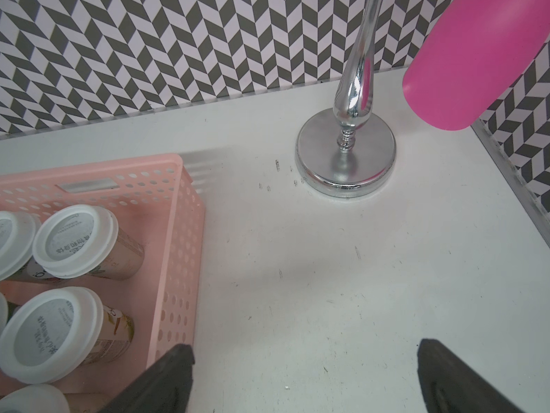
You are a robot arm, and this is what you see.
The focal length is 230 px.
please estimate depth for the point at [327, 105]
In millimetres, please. 411 millimetres
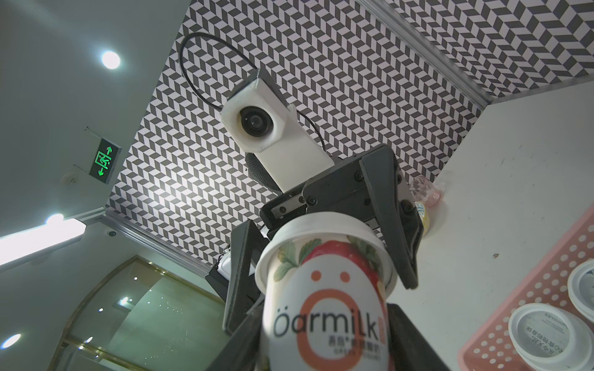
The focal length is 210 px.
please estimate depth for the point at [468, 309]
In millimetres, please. 381 millimetres
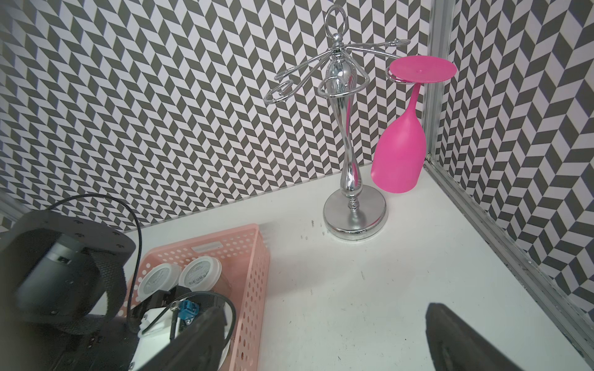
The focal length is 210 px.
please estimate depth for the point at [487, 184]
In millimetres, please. 438 millimetres
